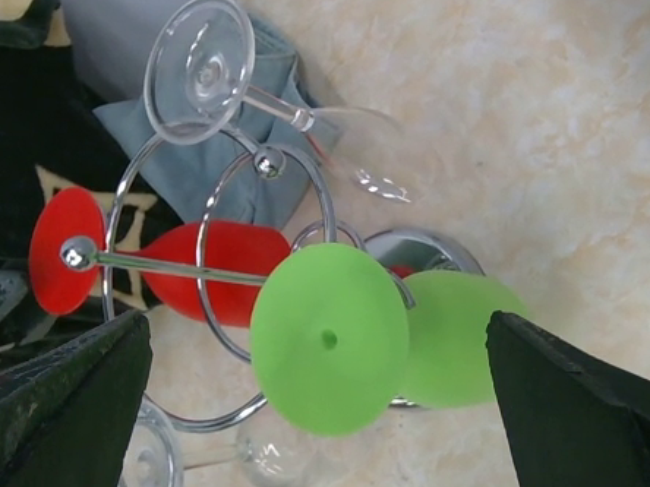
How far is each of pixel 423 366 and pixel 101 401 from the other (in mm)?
187

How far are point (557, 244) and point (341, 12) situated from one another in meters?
0.309

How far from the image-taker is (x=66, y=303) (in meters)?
0.330

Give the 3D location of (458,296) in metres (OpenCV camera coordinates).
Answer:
(0.070, 0.027, 0.298)

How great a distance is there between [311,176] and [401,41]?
298 millimetres

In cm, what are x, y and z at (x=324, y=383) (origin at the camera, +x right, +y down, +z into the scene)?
(0.0, 5.5, 22.6)

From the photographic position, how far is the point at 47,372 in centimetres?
10.0

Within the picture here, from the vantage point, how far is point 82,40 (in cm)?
62.8

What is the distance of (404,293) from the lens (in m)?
0.213

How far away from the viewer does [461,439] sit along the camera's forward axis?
432 mm

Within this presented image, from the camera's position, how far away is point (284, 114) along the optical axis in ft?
1.014

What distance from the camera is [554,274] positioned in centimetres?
41.3

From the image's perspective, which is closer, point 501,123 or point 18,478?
point 18,478

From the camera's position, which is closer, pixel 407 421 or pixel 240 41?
pixel 240 41

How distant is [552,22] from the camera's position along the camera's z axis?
44.1 cm

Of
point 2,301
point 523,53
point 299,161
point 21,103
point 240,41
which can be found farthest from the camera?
point 21,103

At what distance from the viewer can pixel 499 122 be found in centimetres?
45.3

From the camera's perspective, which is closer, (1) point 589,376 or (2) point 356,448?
(1) point 589,376

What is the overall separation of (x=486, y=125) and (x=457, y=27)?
0.095 metres

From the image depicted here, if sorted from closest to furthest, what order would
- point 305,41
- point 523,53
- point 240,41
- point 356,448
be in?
point 240,41
point 523,53
point 356,448
point 305,41

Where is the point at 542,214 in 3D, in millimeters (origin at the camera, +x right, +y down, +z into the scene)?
(162, -22, 424)

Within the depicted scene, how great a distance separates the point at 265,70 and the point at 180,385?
33.2cm

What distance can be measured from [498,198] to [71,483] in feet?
1.294
